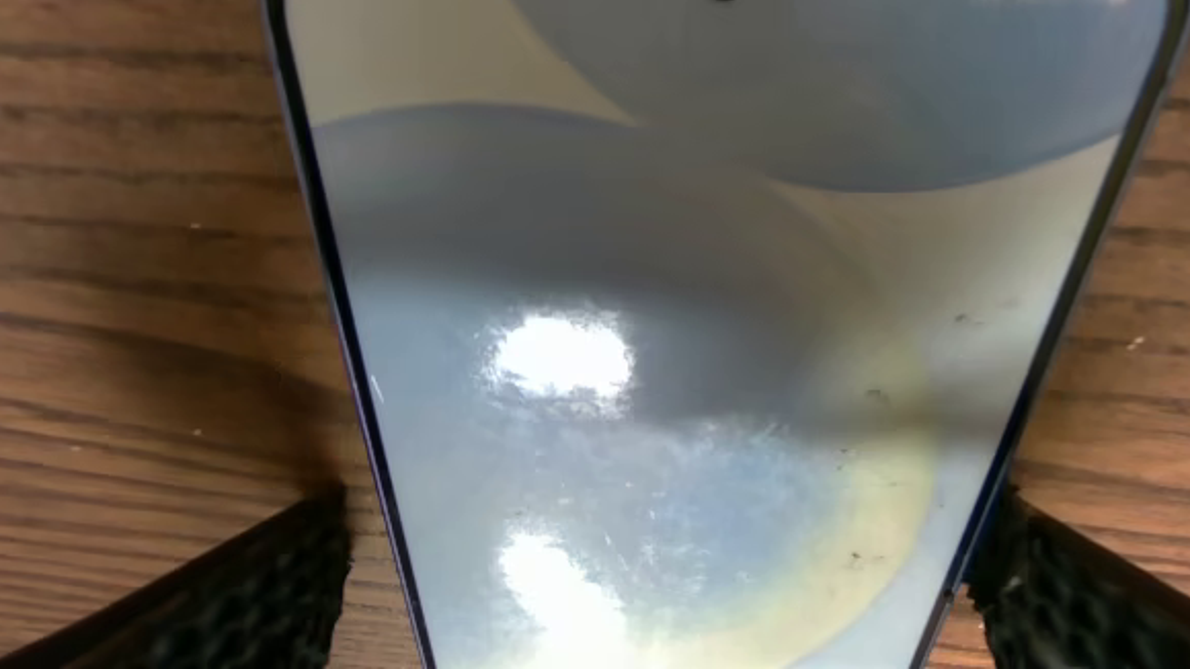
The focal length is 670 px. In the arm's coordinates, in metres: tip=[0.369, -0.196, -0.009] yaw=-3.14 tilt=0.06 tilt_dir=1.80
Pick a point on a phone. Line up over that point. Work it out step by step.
Phone: pixel (712, 165)
Spot straight below the gripper: (629, 536)
Offset right in the image ≈ 0.007 m
Offset up in the image ≈ 0.057 m
Image right, in the arm's axes = (cos(yaw), sin(yaw)) = (cos(-3.14), sin(-3.14)) = (-1.000, -0.002)
Image up, in the arm's axes = (-sin(yaw), cos(yaw)) = (0.002, -1.000)
Move = offset right * image right + offset up * image up = 0.007 * (-1.000, -0.002) + 0.057 * (0.002, -1.000) = (-0.007, -0.057) m
New position = tip + move = (0.369, -0.196) + (-0.007, -0.057) = (0.362, -0.253) m
Length of the move = sqrt((-0.007)^2 + (-0.057)^2) = 0.057 m
Lined up before moving (within 0.02 m)? 0.057 >= 0.02, so no
